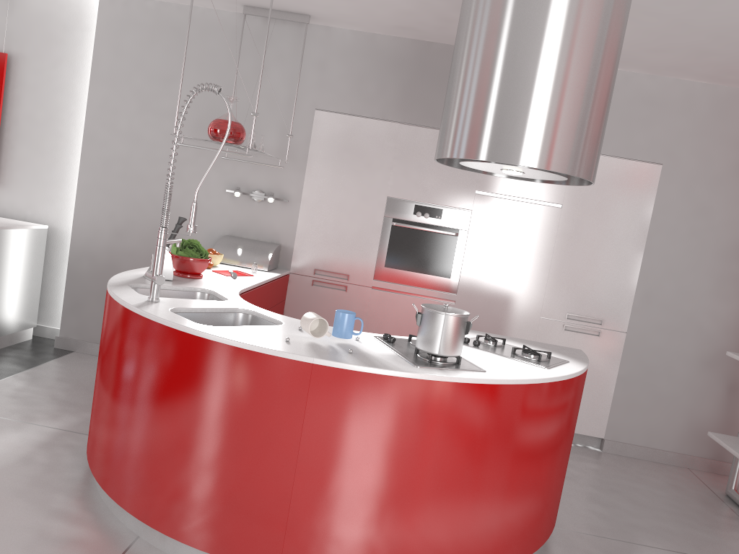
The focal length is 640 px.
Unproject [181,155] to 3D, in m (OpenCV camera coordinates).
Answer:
(-1.35, -0.87, 4.59)

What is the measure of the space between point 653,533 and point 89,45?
194 inches

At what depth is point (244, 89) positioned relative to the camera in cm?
451

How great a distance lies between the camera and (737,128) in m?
4.26

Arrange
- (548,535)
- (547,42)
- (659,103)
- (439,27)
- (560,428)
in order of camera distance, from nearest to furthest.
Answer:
(547,42), (560,428), (548,535), (439,27), (659,103)

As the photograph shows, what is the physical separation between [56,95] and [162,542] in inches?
147

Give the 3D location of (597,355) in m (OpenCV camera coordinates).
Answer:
(1.60, 0.55, 4.47)

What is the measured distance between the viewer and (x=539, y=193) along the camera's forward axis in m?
4.40

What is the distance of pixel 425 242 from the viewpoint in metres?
4.50

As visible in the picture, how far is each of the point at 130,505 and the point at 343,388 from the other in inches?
40.3

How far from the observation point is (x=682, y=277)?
4376 millimetres

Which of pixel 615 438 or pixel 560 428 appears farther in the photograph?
pixel 615 438

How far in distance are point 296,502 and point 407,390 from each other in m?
0.55

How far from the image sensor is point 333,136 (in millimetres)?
4484

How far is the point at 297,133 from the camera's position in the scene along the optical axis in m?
4.50

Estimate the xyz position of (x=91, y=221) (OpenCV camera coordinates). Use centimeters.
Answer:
(-204, -41, 469)

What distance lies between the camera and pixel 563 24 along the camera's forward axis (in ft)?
7.36

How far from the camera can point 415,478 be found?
226 cm

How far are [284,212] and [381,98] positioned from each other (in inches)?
41.1

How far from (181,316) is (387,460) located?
1052 millimetres

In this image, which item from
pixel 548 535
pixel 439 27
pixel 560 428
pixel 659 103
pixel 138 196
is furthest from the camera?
pixel 138 196

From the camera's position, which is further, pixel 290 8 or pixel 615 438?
pixel 615 438

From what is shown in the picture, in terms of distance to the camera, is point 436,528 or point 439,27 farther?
point 439,27
